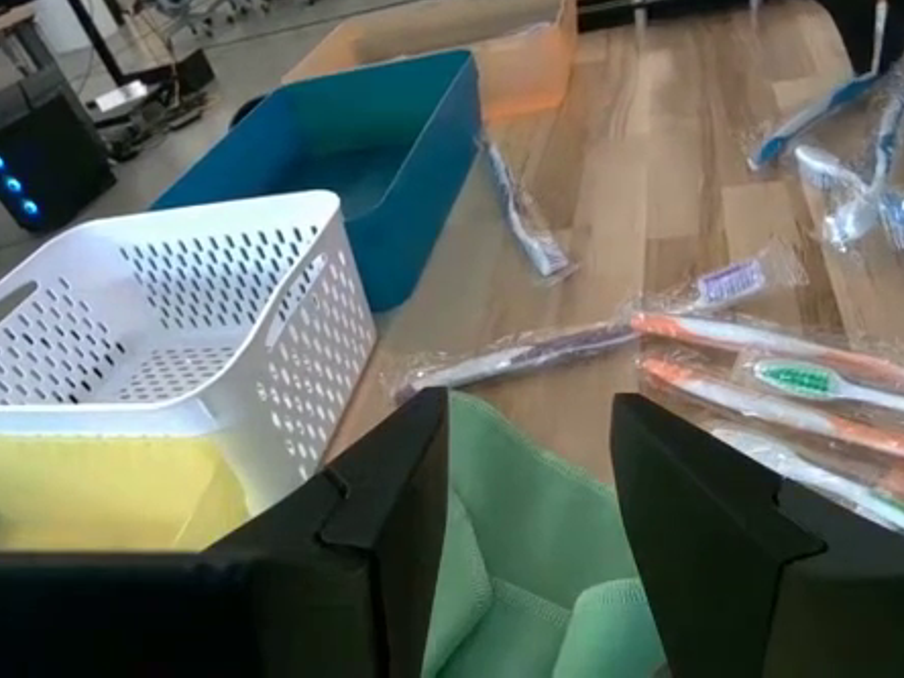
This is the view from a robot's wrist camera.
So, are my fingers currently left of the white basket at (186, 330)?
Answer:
no
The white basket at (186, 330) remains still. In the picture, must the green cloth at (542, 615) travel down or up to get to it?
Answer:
up
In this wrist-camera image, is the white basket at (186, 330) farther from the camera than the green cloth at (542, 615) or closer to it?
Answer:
farther
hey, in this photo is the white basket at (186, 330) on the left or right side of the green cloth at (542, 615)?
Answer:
left
